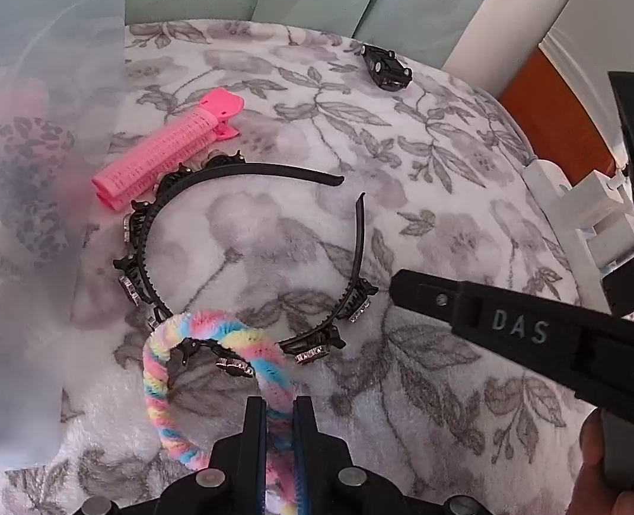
Depth comparison between pixel [75, 266] and pixel [37, 450]: which is farther? pixel [75, 266]
Is pixel [322, 360] nearer than 80 mm to the camera or not? No
How much depth separates pixel [253, 443] from pixel [110, 373], in millimeters? Just the number. 49
what is distance of pixel [203, 347] to the camera
(in millimeters) Just the number. 153
